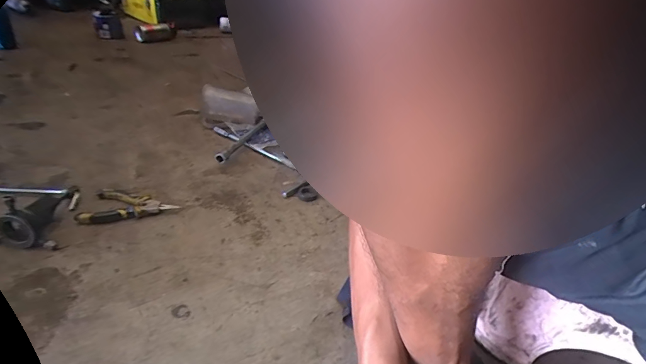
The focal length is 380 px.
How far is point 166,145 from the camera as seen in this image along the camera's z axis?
894mm

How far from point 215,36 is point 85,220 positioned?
72.39 inches

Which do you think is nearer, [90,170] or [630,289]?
[630,289]

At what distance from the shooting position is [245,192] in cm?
73.3

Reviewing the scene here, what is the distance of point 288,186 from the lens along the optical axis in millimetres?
762

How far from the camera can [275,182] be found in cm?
76.9

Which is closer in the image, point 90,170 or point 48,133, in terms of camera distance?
point 90,170

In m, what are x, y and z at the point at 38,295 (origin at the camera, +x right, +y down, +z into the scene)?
(-0.372, 0.149, 0.490)

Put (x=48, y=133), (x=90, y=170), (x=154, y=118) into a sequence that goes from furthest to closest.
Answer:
1. (x=154, y=118)
2. (x=48, y=133)
3. (x=90, y=170)

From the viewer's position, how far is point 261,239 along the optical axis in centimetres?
61.8

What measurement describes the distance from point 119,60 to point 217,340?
1504 millimetres

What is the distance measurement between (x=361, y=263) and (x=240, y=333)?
0.220 m

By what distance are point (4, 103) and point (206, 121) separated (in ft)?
2.007

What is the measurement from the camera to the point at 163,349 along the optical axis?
0.439m

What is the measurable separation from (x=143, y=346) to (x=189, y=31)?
6.956 feet

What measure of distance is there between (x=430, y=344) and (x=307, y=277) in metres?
0.292

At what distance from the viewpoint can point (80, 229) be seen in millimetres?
607

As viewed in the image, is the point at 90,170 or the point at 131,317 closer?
the point at 131,317

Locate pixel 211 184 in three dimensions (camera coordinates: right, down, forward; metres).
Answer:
(-0.222, 0.006, 0.750)

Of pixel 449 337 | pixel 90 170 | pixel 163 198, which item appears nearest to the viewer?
pixel 449 337

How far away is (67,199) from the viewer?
640mm

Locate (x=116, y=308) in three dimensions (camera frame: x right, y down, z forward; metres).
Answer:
(-0.265, 0.163, 0.482)

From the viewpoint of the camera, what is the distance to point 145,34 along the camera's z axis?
2.081 metres
